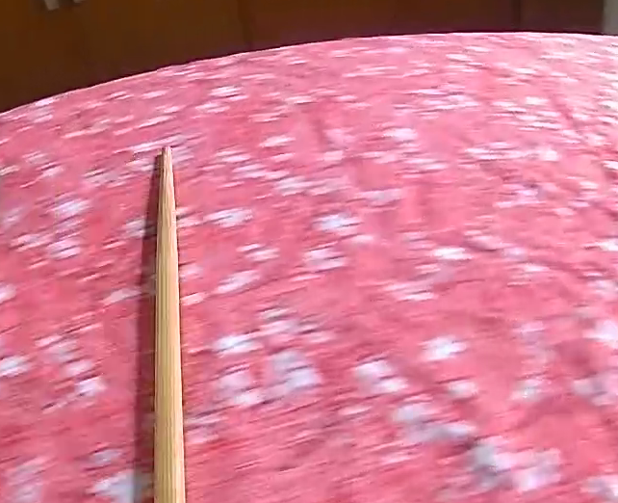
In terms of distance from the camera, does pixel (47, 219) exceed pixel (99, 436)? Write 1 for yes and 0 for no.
1
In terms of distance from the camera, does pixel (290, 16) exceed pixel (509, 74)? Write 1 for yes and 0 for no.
1
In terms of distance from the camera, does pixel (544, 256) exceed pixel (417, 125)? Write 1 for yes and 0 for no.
0
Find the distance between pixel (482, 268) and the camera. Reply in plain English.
In camera coordinates, pixel (482, 268) has a depth of 18.7 centimeters.
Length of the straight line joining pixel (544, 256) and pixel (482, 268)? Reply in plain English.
The direct distance between pixel (544, 256) and pixel (482, 268) works out to 2.4 centimeters.
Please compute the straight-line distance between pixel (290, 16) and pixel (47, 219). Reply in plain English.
The estimated distance from pixel (47, 219) to pixel (290, 16) is 124.4 centimeters.
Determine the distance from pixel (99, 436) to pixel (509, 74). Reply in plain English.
As the crow flies, pixel (99, 436) to pixel (509, 74) is 29.0 centimeters.
